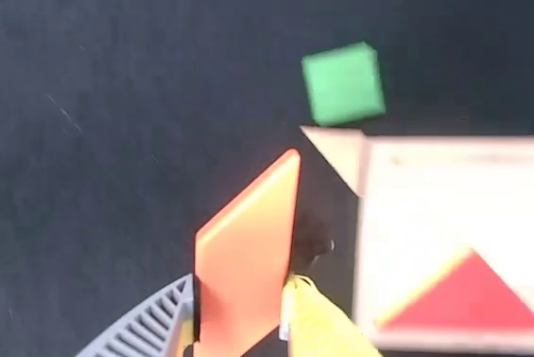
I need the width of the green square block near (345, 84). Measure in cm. The green square block near (345, 84): about 3.8 centimeters.
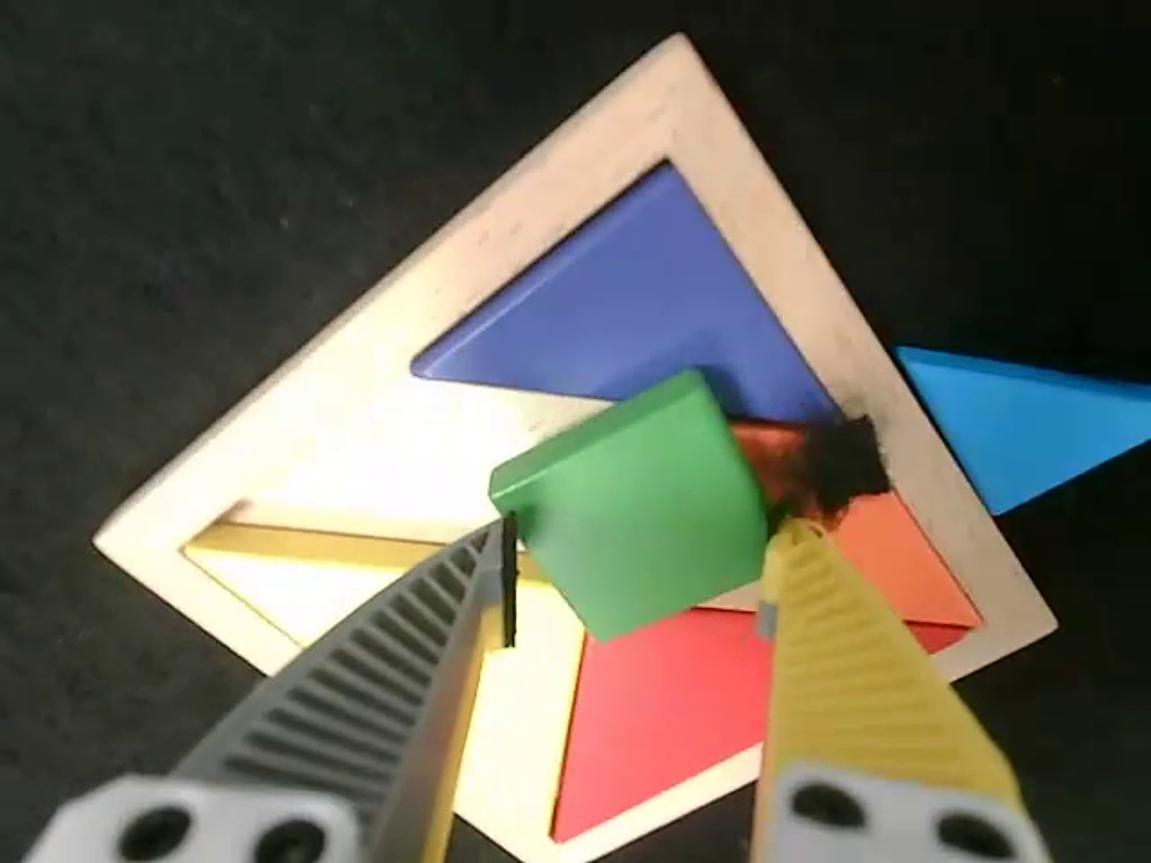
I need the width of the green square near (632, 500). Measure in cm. The green square near (632, 500): about 3.4 centimeters.
